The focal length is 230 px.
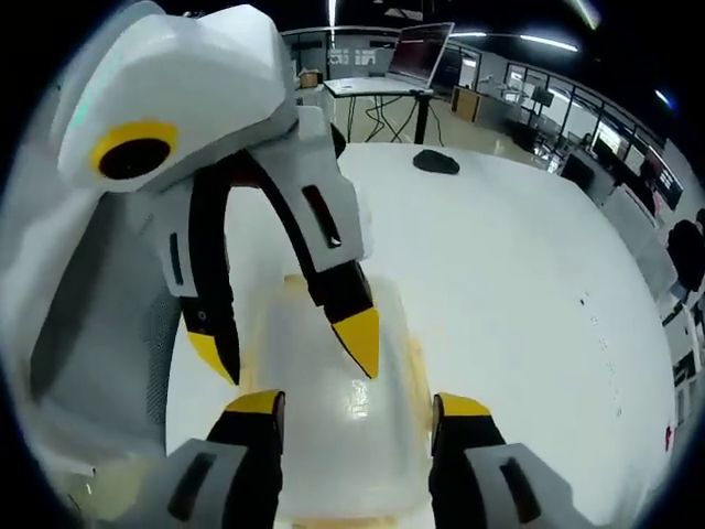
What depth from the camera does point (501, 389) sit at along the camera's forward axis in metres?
0.186

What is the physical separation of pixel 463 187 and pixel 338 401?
427 mm

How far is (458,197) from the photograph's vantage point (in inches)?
14.76

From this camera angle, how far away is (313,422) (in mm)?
176

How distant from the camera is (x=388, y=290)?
25.8 cm

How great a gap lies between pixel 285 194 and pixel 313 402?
17.7cm

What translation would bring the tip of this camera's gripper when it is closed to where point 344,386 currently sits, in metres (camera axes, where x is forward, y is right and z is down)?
(0.069, -0.020, 0.041)

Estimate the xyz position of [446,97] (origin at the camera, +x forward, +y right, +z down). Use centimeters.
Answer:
(377.8, 213.3, -425.2)

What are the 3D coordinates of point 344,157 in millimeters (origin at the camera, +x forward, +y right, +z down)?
(460, -22, -275)

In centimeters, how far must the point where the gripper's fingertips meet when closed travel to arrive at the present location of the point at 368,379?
8.1

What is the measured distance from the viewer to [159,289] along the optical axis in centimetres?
24.5

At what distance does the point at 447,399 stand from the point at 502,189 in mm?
511

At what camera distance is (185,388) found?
18.2 cm

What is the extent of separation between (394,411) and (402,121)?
3486mm

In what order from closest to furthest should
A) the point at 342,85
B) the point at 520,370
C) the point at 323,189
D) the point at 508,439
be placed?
1. the point at 323,189
2. the point at 508,439
3. the point at 520,370
4. the point at 342,85

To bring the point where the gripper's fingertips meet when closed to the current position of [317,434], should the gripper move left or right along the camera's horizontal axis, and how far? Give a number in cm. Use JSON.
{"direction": "left", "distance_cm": 4.3}

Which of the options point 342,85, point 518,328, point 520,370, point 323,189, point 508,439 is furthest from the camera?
point 342,85

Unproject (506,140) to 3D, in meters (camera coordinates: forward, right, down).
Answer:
(3.135, 2.927, -2.719)

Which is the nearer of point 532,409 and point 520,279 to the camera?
point 532,409

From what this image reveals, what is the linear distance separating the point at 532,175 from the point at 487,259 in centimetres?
50.4

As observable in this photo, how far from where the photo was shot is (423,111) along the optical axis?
0.629 metres

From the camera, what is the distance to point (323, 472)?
14.9cm

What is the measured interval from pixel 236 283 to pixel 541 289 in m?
0.421

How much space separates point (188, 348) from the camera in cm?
20.9

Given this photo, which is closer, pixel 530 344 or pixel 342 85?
pixel 530 344

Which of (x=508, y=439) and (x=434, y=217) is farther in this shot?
(x=434, y=217)

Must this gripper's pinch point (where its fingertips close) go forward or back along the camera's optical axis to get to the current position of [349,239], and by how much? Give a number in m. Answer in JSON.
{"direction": "back", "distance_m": 0.032}
